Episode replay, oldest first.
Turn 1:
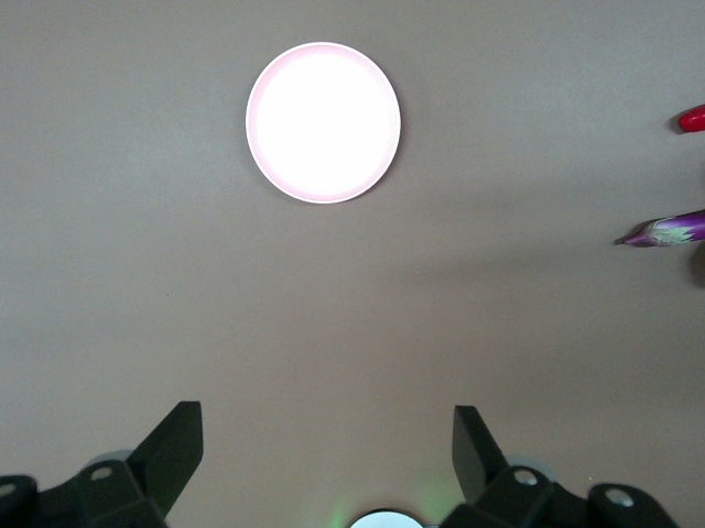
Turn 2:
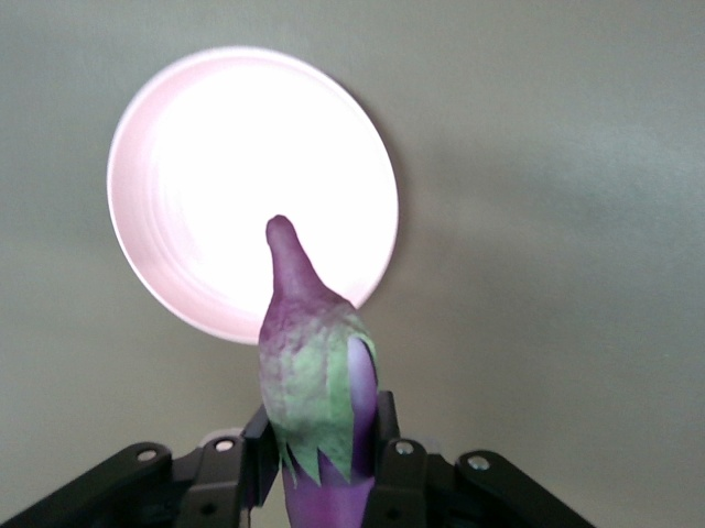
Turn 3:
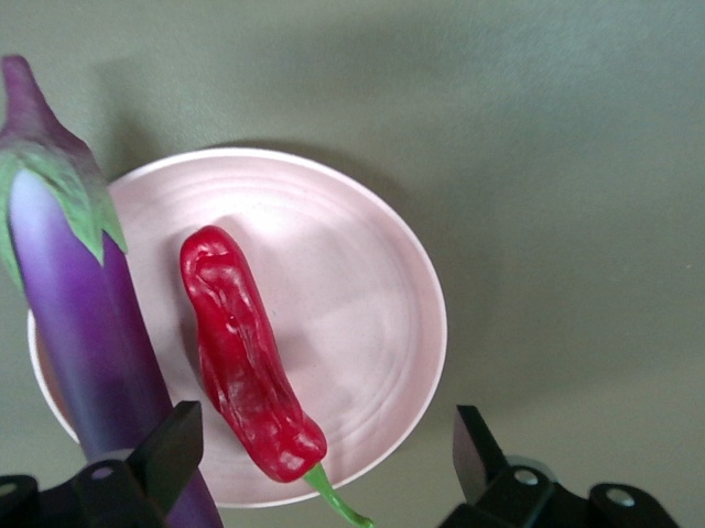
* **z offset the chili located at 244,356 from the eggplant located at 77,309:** 4.7 cm
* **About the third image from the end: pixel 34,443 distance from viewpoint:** 68.6 cm
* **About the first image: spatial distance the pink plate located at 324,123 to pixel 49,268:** 45.3 cm
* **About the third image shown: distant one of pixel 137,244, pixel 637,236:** Pixel 637,236
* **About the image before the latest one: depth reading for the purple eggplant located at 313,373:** 11.3 cm
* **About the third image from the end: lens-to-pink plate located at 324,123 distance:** 56.2 cm
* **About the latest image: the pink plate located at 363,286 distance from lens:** 22.7 cm
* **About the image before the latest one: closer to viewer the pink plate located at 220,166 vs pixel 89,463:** The pink plate located at 220,166
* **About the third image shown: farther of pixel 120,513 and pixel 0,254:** Pixel 0,254
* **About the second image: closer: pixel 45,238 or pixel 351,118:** Pixel 351,118
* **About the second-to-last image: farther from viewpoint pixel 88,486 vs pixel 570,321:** Pixel 570,321
